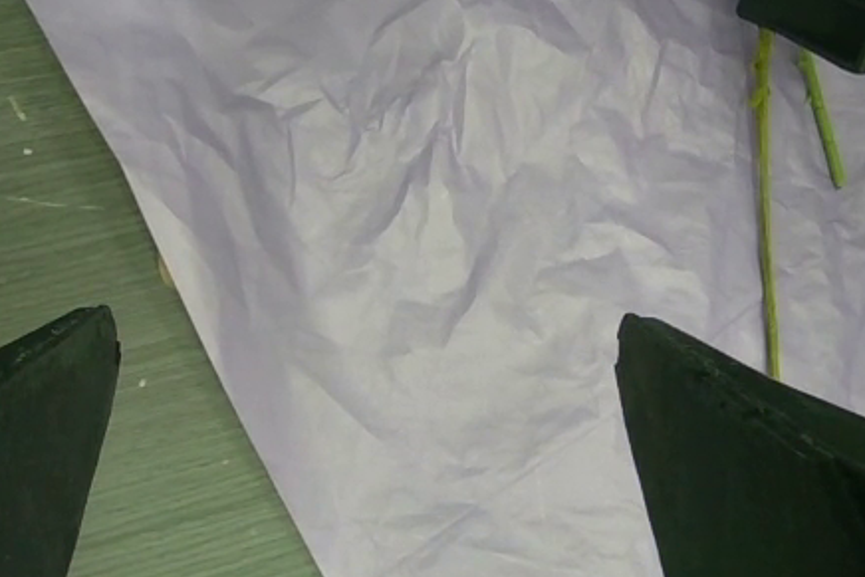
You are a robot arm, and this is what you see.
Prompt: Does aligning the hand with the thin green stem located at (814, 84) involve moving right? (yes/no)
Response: yes

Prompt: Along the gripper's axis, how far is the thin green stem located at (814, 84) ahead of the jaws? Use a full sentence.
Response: Measured along the approach axis, the fingertips are short of the thin green stem located at (814, 84) by 9.2 in.

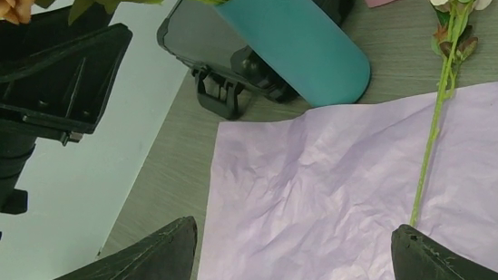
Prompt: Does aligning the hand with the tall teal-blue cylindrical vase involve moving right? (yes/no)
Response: no

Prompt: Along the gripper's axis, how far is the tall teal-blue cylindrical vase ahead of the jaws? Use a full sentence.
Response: Measured along the approach axis, the fingertips are short of the tall teal-blue cylindrical vase by 12.6 in.

